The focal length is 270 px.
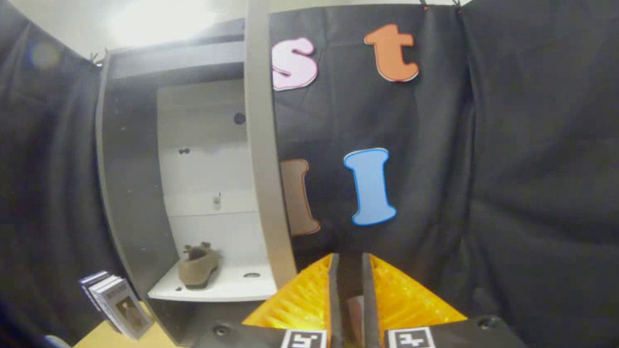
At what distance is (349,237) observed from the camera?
3.035ft

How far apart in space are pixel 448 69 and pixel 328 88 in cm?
44.4

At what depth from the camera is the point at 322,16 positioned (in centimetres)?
81.7

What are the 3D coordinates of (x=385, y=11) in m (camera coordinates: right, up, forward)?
(0.261, 0.687, 0.805)

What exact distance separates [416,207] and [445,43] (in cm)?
70.7

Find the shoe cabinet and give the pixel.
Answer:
[134,188]

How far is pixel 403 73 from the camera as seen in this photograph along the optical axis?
83.7 centimetres

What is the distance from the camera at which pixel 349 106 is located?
85.8cm

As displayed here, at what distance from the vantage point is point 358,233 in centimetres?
92.3

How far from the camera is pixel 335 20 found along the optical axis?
817 mm

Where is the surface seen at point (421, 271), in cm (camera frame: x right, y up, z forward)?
(42.5, -45.7, 94.8)

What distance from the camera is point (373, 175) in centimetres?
89.8

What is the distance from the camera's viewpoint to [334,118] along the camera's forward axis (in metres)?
0.865
